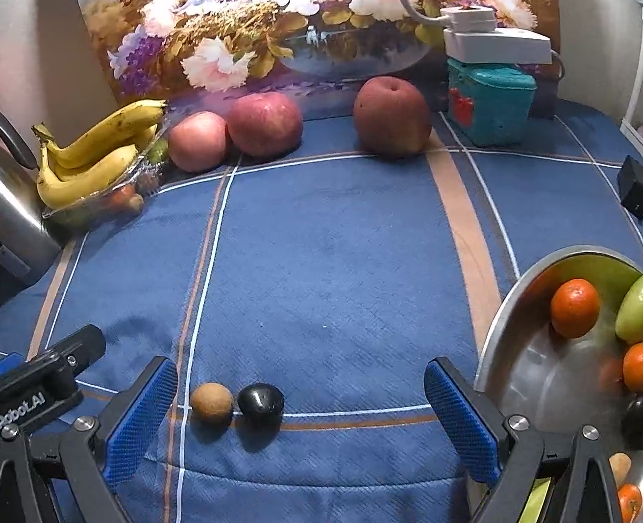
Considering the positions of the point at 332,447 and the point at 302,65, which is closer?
the point at 332,447

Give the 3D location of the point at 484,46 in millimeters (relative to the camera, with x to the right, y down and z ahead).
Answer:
(155, -199, 194)

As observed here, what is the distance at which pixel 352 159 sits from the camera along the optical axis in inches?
10.81

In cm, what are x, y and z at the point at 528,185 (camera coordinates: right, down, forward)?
(19.7, -7.3, 23.0)

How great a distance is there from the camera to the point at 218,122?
0.284m

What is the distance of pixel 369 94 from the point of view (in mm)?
234

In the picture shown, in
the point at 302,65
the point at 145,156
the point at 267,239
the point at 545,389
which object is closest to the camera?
the point at 545,389

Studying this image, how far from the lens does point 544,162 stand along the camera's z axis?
246 millimetres

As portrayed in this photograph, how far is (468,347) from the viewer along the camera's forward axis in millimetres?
166

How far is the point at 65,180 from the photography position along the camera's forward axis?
0.872ft

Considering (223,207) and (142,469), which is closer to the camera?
(142,469)

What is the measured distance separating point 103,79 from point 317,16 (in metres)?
0.280

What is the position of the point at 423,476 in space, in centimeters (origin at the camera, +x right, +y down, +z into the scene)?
(5.9, 11.7, 12.9)

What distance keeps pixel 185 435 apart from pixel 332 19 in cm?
39.3

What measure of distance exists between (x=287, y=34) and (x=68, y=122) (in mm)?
341

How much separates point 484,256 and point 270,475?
0.203 meters

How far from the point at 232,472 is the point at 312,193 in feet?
0.727

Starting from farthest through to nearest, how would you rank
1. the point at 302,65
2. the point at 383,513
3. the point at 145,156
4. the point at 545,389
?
the point at 302,65
the point at 145,156
the point at 545,389
the point at 383,513

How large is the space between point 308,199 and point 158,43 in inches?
10.59

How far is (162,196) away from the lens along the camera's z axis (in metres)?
0.296

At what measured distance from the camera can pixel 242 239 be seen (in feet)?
0.787

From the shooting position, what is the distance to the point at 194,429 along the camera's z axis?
0.159m
